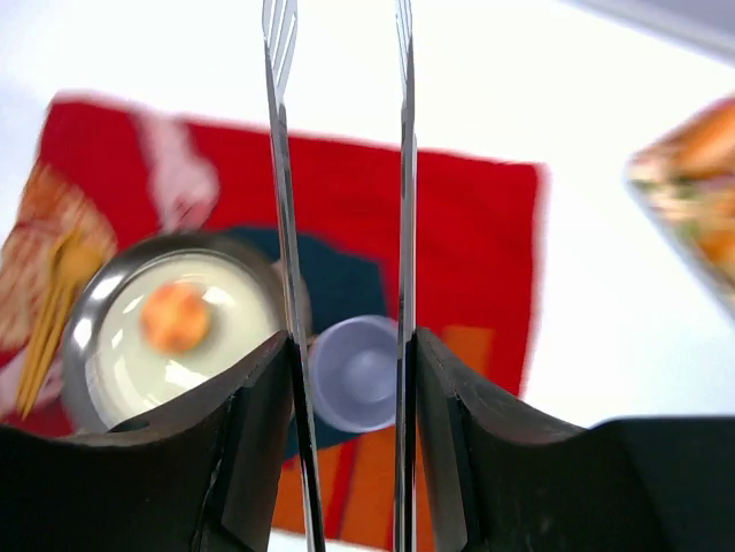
The distance from the camera to the surface at x=557, y=59 is 46.7 cm.
Seen from the camera, the surface at x=126, y=53 lies at a depth of 51.1 cm.
In this image, the depth of the surface at x=63, y=352 is roughly 41.2 cm.
The depth of the surface at x=381, y=197 is 44.3 cm.
In the real scene, the surface at x=381, y=197 and the surface at x=175, y=165 are separated by 22.2 cm, point to point.
Relative to the camera, the surface at x=115, y=439 sits at a depth of 6.3 cm.
Comparing how far the surface at x=175, y=165 and the surface at x=658, y=350 are from the camera, the nearer is the surface at x=658, y=350.
